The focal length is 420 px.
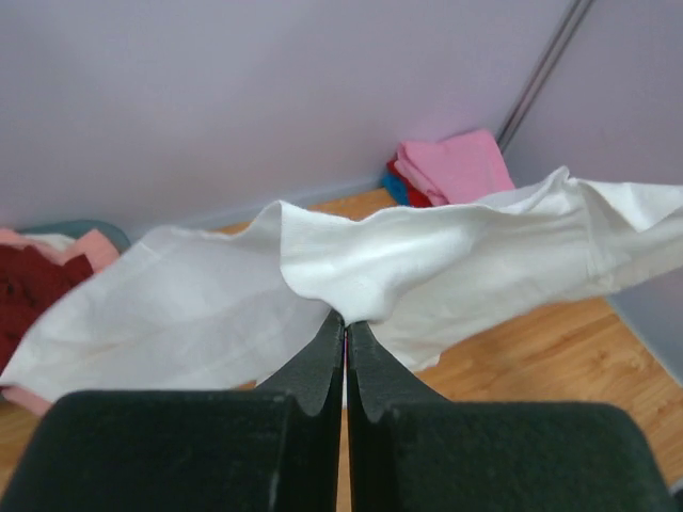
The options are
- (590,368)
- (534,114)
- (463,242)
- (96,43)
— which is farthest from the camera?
(534,114)

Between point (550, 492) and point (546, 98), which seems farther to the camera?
point (546, 98)

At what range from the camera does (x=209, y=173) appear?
2.297 feet

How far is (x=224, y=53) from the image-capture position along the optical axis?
55.1cm

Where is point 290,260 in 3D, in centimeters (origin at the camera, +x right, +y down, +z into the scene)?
(-1.9, 0.1, 13.9)

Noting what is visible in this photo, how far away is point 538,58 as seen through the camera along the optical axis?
84.9 cm

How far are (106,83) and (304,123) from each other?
29.9 cm

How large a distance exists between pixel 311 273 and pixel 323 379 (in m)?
0.061

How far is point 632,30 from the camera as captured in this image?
0.716 meters

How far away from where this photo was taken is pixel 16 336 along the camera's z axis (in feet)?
1.645

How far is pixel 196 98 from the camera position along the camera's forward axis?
0.584m

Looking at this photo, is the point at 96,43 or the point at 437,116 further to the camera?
the point at 437,116

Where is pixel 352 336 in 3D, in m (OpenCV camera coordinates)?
(0.001, 0.020, 0.110)

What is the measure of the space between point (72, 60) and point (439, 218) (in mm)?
527

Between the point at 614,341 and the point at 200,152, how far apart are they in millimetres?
813

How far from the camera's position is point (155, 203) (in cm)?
69.8

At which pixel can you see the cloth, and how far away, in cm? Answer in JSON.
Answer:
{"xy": [427, 261], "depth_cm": 15.1}

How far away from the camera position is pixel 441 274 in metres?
0.169
